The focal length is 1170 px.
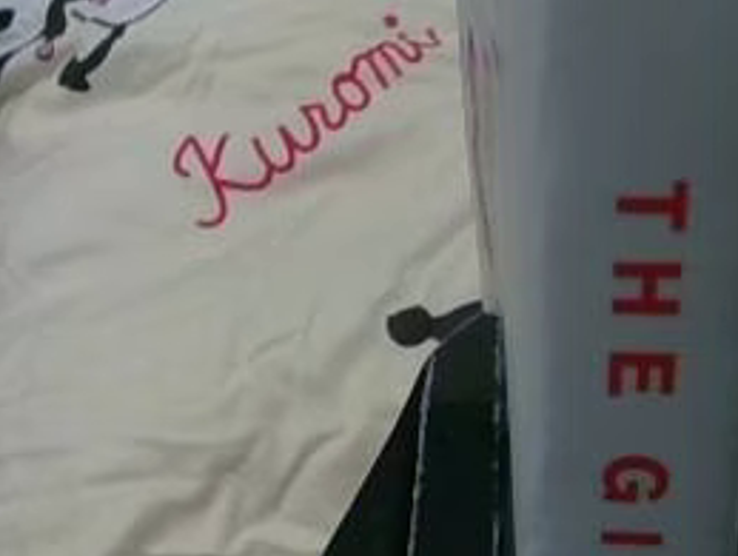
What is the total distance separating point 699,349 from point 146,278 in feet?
1.50

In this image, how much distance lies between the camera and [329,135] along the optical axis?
53.0cm

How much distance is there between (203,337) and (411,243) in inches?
3.59

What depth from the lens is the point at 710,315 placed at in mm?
59

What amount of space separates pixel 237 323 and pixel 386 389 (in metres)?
0.07

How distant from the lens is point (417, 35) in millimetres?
556

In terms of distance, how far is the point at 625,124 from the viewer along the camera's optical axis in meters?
0.06

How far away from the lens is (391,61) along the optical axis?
0.55 meters

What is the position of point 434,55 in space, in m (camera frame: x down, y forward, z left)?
(-0.103, 0.548, -0.032)

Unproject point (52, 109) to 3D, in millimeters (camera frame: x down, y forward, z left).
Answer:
(-78, 570, 144)

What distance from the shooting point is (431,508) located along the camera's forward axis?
76 millimetres

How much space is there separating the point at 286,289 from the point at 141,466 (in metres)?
0.09

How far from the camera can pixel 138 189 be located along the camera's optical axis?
0.53 meters

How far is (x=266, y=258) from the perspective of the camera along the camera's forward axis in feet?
1.63

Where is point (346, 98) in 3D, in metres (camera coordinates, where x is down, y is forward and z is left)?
(-0.081, 0.538, 0.008)

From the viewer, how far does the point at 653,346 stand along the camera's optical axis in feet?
0.20

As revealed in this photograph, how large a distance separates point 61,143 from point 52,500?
0.576ft
